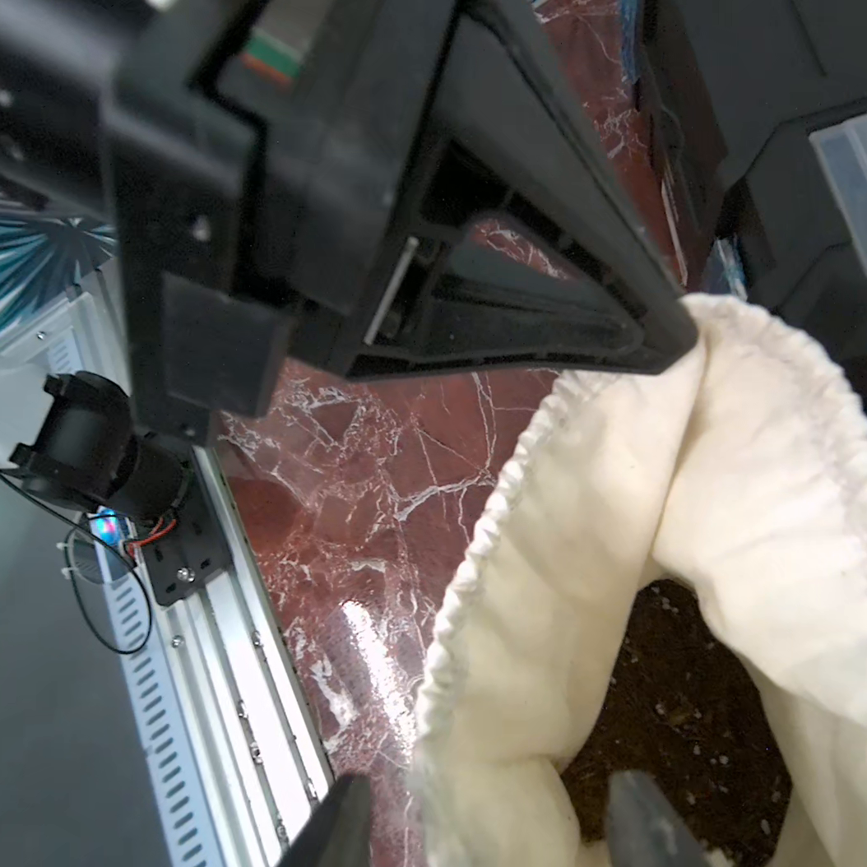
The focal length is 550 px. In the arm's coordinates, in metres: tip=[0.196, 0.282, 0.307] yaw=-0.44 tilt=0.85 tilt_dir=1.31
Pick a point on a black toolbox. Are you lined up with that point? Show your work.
Black toolbox: pixel (767, 80)
Spot straight below the gripper: (584, 740)
Error right in the picture ≈ 0.118 m
Error up in the picture ≈ 0.288 m
Picture right, in the arm's axes = (cos(yaw), sin(yaw)) = (cos(-0.44), sin(-0.44)) = (0.905, -0.426)
Picture up, in the arm's axes = (-sin(yaw), cos(yaw)) = (0.426, 0.905)
Move = error right * picture right + error up * picture up = 0.118 * (0.905, -0.426) + 0.288 * (0.426, 0.905) = (0.229, 0.210) m
Target = tip + move = (0.196, 0.282) + (0.229, 0.210) = (0.425, 0.492) m
Length of the move = sqrt(0.229^2 + 0.210^2) = 0.311 m
Lined up (within 0.02 m)? 0.311 >= 0.02, so no
